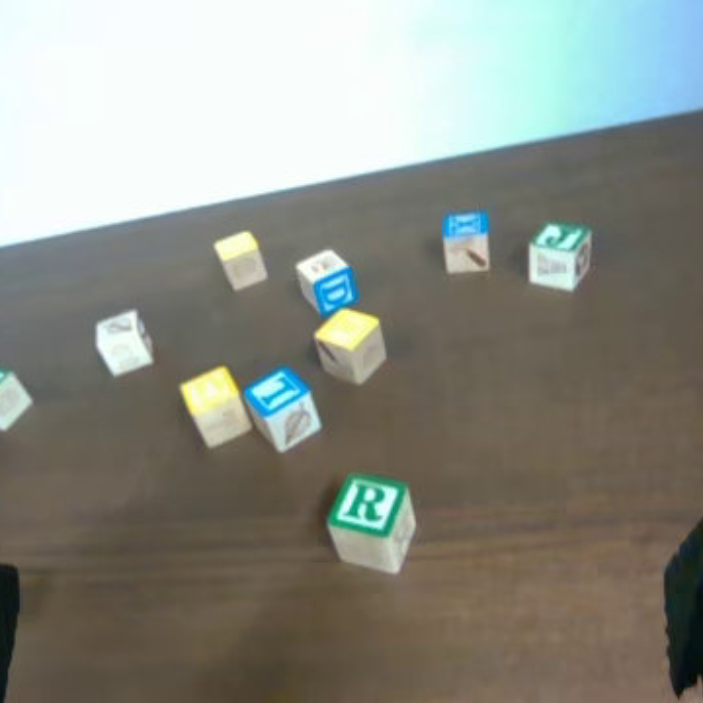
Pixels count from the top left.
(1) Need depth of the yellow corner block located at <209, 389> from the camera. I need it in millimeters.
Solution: 378 millimeters.
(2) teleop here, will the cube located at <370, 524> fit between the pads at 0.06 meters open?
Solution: Yes.
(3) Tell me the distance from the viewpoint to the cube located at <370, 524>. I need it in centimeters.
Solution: 28.3 centimeters.
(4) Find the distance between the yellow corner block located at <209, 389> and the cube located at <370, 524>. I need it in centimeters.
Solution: 13.9 centimeters.
